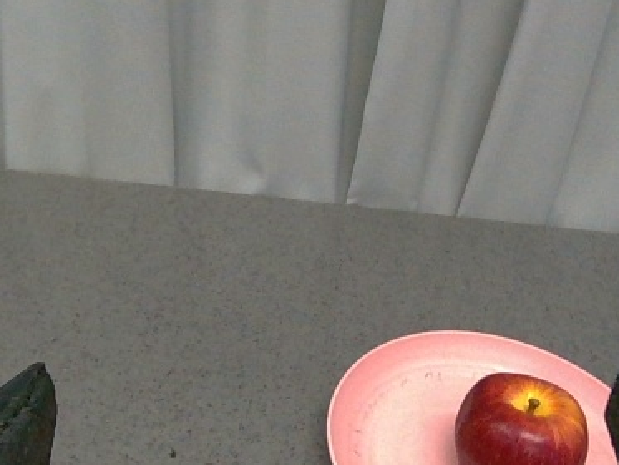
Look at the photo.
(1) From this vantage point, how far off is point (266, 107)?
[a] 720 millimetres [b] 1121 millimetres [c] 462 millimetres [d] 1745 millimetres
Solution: a
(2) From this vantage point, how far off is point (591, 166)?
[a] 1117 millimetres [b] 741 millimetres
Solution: b
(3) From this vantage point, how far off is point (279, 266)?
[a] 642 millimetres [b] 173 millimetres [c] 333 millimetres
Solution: a
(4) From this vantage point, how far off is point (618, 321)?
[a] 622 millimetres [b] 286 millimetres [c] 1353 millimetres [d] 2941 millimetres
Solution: a
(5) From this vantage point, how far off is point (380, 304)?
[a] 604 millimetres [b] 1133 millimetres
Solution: a
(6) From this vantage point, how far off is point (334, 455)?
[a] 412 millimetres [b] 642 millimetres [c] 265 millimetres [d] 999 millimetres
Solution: a
